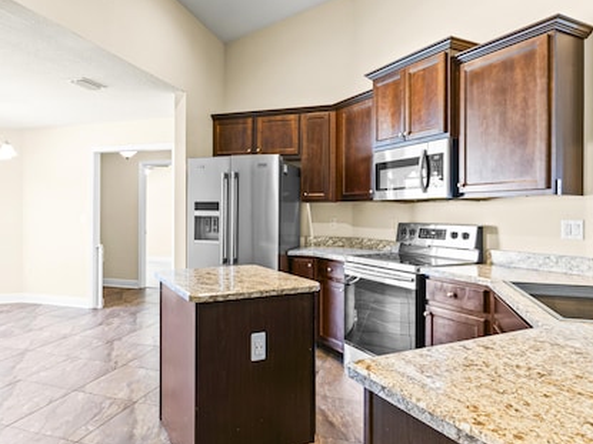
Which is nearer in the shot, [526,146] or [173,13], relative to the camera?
[526,146]

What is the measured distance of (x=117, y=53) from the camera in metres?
3.06

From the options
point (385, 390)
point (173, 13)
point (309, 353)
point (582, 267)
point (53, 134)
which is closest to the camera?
point (385, 390)

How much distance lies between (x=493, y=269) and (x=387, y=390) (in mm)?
2187

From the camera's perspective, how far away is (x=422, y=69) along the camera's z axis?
304cm

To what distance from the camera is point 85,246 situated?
5.42 m

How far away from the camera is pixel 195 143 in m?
4.25

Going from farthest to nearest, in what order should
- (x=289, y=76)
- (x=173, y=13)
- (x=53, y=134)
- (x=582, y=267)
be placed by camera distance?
(x=53, y=134)
(x=289, y=76)
(x=173, y=13)
(x=582, y=267)

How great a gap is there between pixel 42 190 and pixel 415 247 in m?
4.94

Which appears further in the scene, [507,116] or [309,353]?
[507,116]

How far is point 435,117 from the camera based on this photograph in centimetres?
296

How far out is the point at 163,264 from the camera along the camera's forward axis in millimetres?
7450

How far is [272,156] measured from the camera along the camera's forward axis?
3.81 meters

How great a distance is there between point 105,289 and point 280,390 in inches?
219

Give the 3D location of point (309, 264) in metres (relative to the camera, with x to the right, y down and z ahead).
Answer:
(0.10, 0.38, 3.86)

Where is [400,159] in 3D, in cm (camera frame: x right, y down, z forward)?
(79, -49, 329)

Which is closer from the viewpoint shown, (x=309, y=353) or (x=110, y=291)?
(x=309, y=353)

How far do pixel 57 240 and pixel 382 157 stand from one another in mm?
4510

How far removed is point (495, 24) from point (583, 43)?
67 centimetres

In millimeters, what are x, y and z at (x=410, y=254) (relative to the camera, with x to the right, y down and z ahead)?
(917, 262, 3535)

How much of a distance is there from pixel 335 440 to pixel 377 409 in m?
1.65

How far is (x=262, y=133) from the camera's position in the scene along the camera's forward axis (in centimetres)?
440

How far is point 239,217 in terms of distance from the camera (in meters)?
3.93
